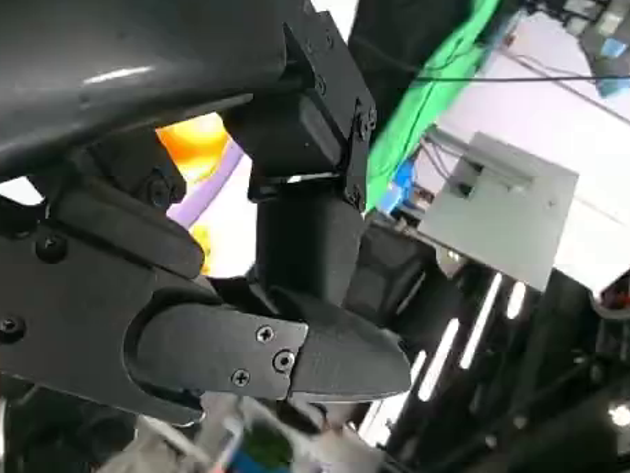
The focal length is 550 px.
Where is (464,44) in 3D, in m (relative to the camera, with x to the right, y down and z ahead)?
(0.257, -0.333, 0.935)

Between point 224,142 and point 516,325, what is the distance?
5.011 meters

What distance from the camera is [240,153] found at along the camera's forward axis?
0.462 meters

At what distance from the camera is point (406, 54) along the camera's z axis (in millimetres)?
850

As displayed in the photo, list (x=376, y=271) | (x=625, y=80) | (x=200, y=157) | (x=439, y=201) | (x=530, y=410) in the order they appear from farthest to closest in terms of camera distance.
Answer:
1. (x=530, y=410)
2. (x=376, y=271)
3. (x=439, y=201)
4. (x=625, y=80)
5. (x=200, y=157)

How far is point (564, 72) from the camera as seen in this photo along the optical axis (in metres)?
2.062

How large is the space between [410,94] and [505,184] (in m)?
0.799

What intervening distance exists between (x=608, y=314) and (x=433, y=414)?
1.906 m

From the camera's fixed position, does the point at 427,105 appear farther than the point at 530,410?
No

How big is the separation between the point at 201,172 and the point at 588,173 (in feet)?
7.284

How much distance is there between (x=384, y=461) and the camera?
16.262 ft

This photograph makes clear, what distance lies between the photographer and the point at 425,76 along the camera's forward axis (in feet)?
2.925

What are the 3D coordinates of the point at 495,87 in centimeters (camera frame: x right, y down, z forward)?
(72.9, -60.6, 219.7)

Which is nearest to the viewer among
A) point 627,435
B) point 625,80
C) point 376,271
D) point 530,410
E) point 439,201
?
point 625,80

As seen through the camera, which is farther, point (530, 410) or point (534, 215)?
point (530, 410)

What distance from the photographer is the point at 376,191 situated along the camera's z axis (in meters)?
1.136

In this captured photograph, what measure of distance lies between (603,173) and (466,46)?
1482 millimetres

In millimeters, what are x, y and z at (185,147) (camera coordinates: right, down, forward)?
(-73, -50, 301)

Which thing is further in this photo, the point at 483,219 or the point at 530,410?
the point at 530,410

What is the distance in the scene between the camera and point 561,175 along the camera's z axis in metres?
1.657

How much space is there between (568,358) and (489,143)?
316.6cm

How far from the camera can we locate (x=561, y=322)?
4.389 m

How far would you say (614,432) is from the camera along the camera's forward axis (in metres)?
3.327
